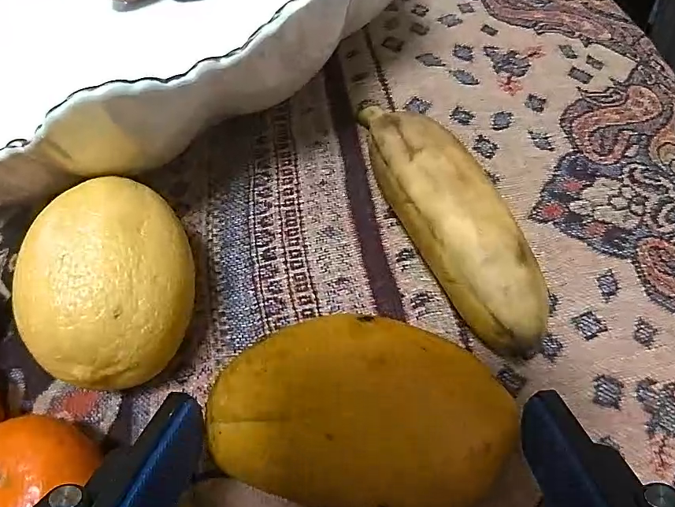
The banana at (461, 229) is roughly 2.8cm across.
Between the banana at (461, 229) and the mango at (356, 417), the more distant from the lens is the banana.
